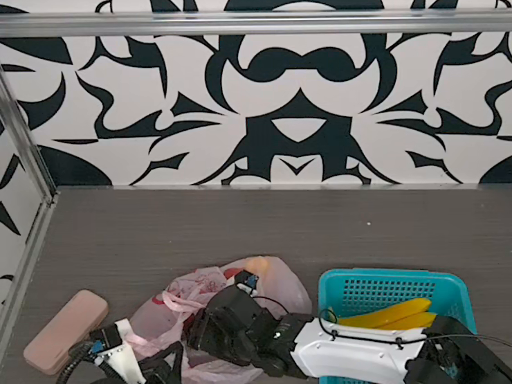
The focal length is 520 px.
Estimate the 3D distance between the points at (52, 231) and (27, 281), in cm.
13.5
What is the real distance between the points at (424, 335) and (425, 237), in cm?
63.2
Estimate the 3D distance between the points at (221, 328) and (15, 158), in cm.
72.9
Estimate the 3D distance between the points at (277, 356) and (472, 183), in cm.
82.5
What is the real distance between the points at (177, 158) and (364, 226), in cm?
46.0
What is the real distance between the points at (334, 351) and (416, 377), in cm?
12.6
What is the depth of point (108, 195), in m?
1.281
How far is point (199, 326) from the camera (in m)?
0.837
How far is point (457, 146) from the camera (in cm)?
121.0
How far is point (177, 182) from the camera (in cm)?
127.3
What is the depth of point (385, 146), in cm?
121.2
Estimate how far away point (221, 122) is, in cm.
116.6
